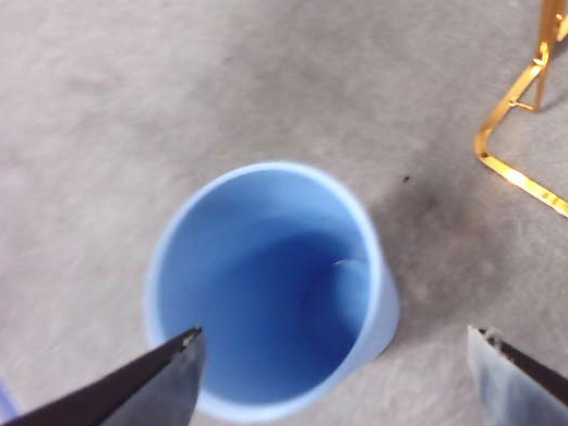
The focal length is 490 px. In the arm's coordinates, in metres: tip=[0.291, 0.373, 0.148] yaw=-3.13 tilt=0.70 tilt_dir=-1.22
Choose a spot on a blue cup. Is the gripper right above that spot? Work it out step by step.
Blue cup: at (268, 260)
Spot straight below the gripper: (415, 377)
Gap right in the image ≈ -0.061 m
Gap up in the image ≈ 0.051 m
Image right, in the arm's axes = (cos(yaw), sin(yaw)) = (cos(-3.13), sin(-3.13)) = (-1.000, -0.012)
Image up, in the arm's axes = (-sin(yaw), cos(yaw)) = (0.012, -1.000)
Move = gap right × image right + gap up × image up = -0.061 × (-1.000, -0.012) + 0.051 × (0.012, -1.000) = (0.062, -0.050) m
Goal = tip + move = (0.291, 0.373) + (0.062, -0.050) = (0.353, 0.323) m
Distance to move = √(0.062² + (-0.050)²) = 0.080 m
Lined up (within 0.02 m)? 0.080 ≥ 0.02, so no
